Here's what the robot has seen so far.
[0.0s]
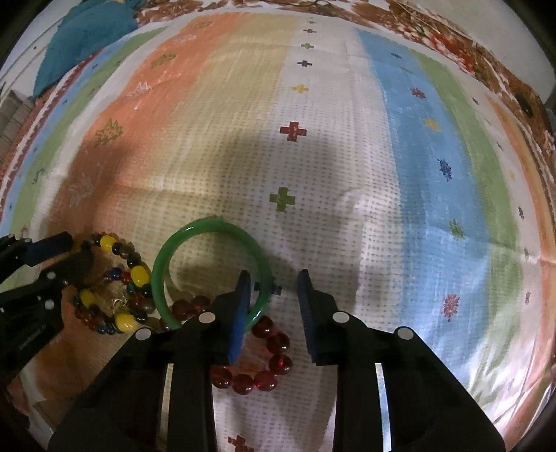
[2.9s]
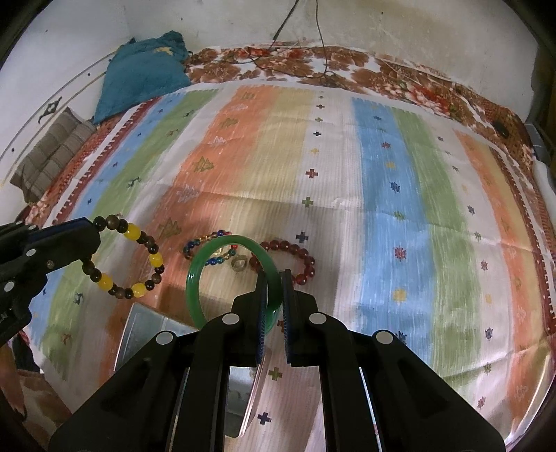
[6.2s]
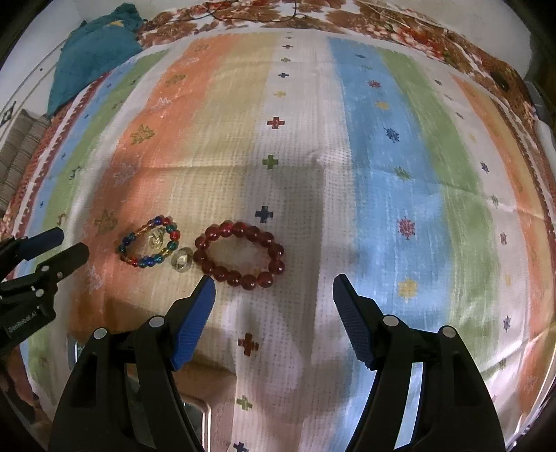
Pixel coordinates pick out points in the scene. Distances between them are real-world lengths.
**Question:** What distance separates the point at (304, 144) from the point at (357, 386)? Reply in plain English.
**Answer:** The actual distance between the point at (304, 144) and the point at (357, 386) is close to 23.7 centimeters.

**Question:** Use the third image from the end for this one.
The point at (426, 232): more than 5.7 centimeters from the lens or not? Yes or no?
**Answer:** Yes.

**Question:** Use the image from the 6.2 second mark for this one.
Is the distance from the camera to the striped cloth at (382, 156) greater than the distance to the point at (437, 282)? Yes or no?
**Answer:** Yes.

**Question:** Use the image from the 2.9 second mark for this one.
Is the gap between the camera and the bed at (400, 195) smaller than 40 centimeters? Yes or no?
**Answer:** Yes.

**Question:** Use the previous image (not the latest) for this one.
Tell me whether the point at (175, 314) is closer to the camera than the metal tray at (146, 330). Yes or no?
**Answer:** No.

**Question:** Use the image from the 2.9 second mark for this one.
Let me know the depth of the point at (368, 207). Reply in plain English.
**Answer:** The point at (368, 207) lies at roughly 29.3 centimeters from the camera.

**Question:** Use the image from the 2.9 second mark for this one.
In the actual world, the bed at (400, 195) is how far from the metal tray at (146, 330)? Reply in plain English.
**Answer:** The metal tray at (146, 330) lies at a distance from the bed at (400, 195) of about 38.9 centimeters.

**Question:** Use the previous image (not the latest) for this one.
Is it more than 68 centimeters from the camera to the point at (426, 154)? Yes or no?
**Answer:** No.

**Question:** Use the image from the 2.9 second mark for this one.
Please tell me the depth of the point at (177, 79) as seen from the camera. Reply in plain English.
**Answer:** The camera sees the point at (177, 79) at a depth of 54.7 centimeters.

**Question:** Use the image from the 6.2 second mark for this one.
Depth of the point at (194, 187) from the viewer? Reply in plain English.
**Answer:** The scene depth at the point at (194, 187) is 20.5 centimeters.

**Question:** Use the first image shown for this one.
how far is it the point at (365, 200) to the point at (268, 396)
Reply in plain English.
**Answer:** Measured in 3D, the distance from the point at (365, 200) to the point at (268, 396) is 13.9 centimeters.

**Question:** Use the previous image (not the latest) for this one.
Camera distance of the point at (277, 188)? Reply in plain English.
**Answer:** By my estimate, the point at (277, 188) is 32.1 centimeters from the camera.

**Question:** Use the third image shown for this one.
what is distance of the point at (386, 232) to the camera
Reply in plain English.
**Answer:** Seen from the camera, the point at (386, 232) lies at a depth of 17.8 centimeters.

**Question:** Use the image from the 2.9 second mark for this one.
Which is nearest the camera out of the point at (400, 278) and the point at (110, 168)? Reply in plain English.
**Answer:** Of the point at (400, 278) and the point at (110, 168), the one in front from the camera's view is the point at (400, 278).

